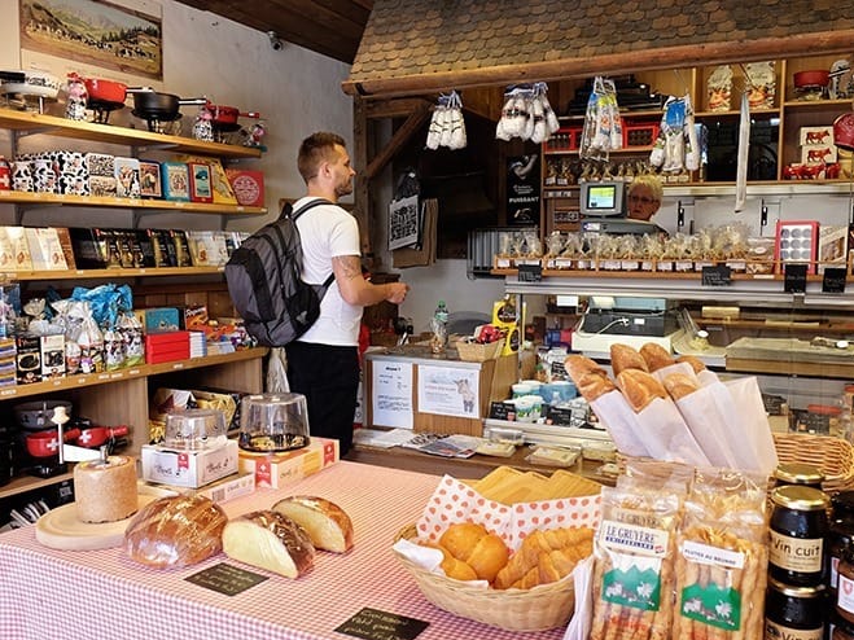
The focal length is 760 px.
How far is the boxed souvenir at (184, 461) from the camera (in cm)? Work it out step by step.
Edges: (141, 468), (238, 463)
True size ≈ 24.4 cm
Size in the image = √((238 − 141)² + (468 − 463)²) = 97 px
Depth = focal length × true size / size in the image = 760 × 24.4 / 97 = 191.2 cm
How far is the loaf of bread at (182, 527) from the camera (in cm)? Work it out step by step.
Edges: (125, 531), (223, 531)
True size ≈ 19.4 cm
Size in the image = 223 − 125 = 98 px
Depth = focal length × true size / size in the image = 760 × 19.4 / 98 = 150.4 cm
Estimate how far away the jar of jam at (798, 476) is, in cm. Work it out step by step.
Edges: (773, 474), (824, 478)
True size ≈ 8.3 cm
Size in the image = √((824 − 773)² + (478 − 474)²) = 51 px
Depth = focal length × true size / size in the image = 760 × 8.3 / 51 = 123.7 cm
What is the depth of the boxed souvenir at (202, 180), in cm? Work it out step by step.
Edges: (199, 163), (202, 202)
True size ≈ 22.1 cm
Size in the image = √((202 − 199)² + (202 − 163)²) = 39 px
Depth = focal length × true size / size in the image = 760 × 22.1 / 39 = 430.7 cm
